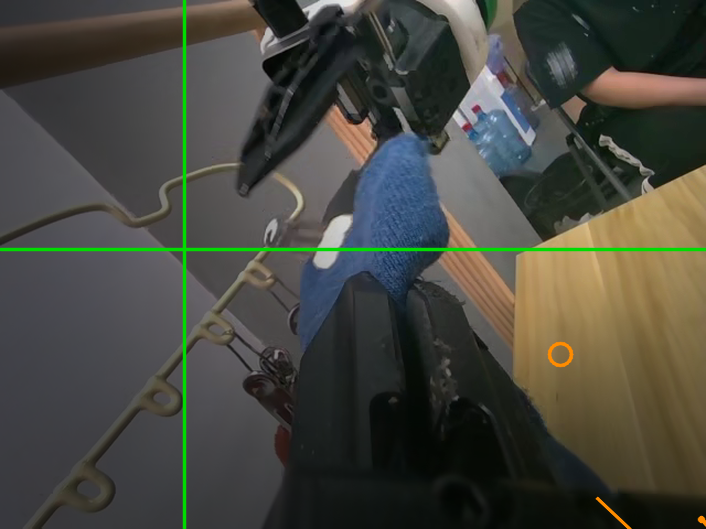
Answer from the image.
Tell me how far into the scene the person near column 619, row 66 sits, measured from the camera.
87.2cm
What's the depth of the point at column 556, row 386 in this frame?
36.2cm
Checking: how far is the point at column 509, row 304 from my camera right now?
48.7cm
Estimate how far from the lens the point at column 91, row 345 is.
71.7cm
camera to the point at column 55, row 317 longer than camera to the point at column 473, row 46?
yes
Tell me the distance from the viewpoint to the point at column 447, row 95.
17.0cm
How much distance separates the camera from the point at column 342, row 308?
7.8cm
